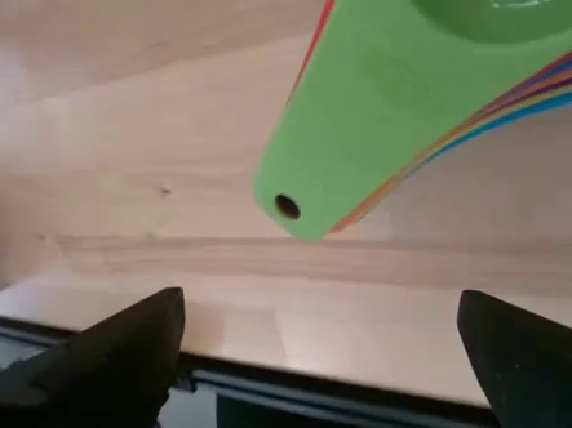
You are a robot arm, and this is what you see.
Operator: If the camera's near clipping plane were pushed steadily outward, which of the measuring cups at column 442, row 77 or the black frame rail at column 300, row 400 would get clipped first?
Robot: the measuring cups
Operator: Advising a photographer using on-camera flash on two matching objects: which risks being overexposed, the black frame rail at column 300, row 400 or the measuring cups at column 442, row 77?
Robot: the measuring cups
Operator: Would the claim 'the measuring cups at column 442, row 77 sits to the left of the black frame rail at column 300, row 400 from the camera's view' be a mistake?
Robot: yes
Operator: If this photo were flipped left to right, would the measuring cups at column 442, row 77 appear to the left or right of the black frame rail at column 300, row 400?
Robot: left
